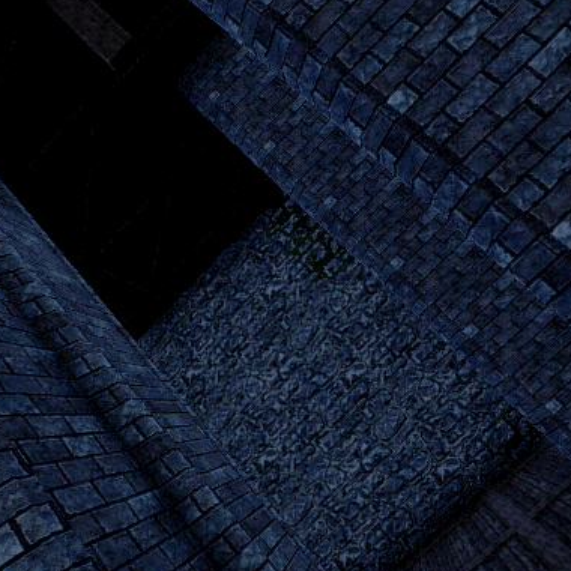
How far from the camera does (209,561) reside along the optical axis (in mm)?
3161

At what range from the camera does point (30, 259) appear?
529 centimetres

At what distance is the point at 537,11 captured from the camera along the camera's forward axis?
12.2 feet

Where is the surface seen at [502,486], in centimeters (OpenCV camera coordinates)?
(508, 474, 1087)

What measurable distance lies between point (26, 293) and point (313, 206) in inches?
200

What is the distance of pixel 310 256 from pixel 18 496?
41.1 ft

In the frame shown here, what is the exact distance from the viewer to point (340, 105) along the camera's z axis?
159 inches

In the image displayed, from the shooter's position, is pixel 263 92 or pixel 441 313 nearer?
pixel 441 313

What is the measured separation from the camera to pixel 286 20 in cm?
417

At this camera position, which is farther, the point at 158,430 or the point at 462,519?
the point at 462,519

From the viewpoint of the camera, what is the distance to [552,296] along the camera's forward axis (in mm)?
3379

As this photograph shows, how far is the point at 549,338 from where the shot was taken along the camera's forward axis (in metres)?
6.88

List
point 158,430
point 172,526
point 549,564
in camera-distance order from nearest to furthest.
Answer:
point 172,526, point 158,430, point 549,564

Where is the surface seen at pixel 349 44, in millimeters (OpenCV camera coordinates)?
(479, -1792, 3985)

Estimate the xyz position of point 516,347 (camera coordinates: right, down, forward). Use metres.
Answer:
(3.30, 0.94, 6.94)

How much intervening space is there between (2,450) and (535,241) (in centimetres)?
354

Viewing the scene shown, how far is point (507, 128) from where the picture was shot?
355 centimetres

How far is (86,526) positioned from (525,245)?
330 centimetres

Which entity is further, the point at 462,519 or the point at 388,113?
the point at 462,519

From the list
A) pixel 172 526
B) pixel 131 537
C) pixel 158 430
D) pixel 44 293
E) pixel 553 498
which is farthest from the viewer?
pixel 553 498

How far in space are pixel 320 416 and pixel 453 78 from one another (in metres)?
10.9

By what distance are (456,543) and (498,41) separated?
32.2ft

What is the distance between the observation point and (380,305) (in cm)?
1370
